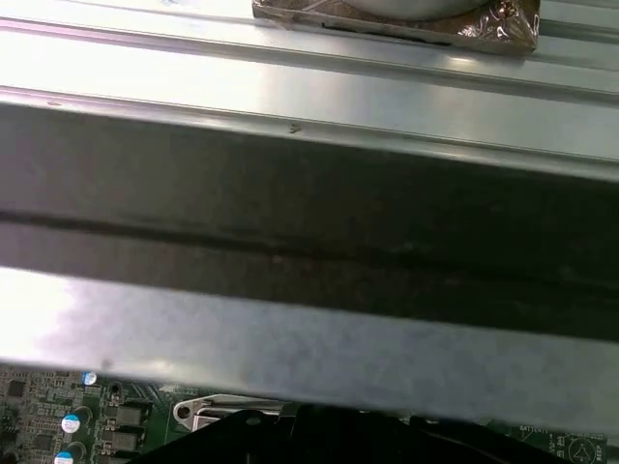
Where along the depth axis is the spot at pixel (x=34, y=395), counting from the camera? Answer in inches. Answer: The range from the camera to the spot at pixel (x=34, y=395) is 6.6 inches.
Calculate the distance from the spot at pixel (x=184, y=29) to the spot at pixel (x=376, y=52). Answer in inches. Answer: The Euclidean distance from the spot at pixel (x=184, y=29) to the spot at pixel (x=376, y=52) measures 4.3 inches.
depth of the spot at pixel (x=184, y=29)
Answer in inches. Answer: The spot at pixel (x=184, y=29) is at a depth of 8.5 inches.
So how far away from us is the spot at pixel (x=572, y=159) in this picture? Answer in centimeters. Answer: From the lens, the spot at pixel (x=572, y=159) is about 21.7 centimeters away.
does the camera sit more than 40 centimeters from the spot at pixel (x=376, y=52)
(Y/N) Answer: N
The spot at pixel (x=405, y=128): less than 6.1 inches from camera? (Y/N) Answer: N
